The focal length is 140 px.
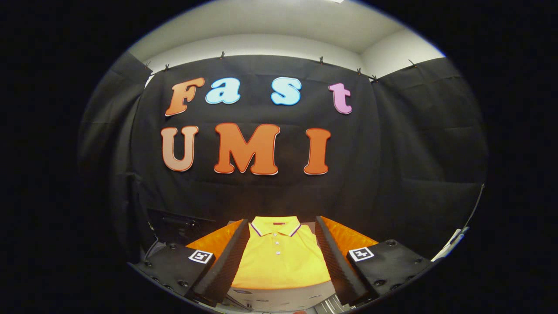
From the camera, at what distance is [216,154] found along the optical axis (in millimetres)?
787

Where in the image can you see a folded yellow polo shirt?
(279, 257)

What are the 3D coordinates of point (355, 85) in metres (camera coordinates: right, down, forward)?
(0.630, -0.770, 0.957)

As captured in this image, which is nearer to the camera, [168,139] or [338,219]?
[168,139]

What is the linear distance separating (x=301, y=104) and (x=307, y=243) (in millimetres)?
886

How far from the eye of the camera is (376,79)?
915 millimetres

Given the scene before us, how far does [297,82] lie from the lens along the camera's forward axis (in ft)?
2.886

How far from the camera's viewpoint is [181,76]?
2.435 feet

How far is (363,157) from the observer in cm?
95.9

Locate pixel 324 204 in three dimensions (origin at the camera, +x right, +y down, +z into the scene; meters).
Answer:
(0.288, 0.329, 0.920)

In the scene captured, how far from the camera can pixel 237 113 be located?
2.666 ft

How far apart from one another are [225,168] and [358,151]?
3.017ft

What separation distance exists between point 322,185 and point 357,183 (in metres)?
0.296

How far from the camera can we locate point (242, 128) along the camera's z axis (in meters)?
0.817

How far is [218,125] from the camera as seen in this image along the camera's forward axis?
2.592 ft

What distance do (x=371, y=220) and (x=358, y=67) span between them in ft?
5.879

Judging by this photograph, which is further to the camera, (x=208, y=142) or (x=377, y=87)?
(x=377, y=87)
